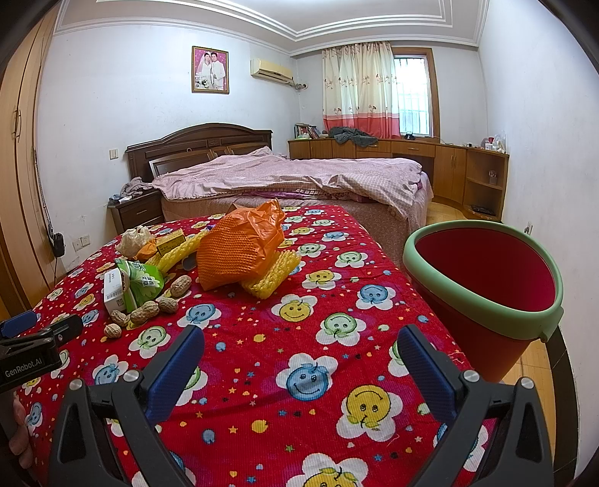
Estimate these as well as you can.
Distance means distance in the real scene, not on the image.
distance from the spot at <169, 102> to the spot at <398, 86> is roughly 3.06 m
Along the optical axis, the spot at <442, 181> is offset behind the spot at <116, 213> by 1.06 m.
Checking the spot at <442, 140> against the spot at <156, 219>, the one with less depth is the spot at <156, 219>.
The range from the camera to the spot at <120, 124> is 1.48 m.
The distance from the camera to the spot at <169, 102> is 1.85 m.
In this image, the depth of the spot at <398, 86> is roughly 2.71 m.
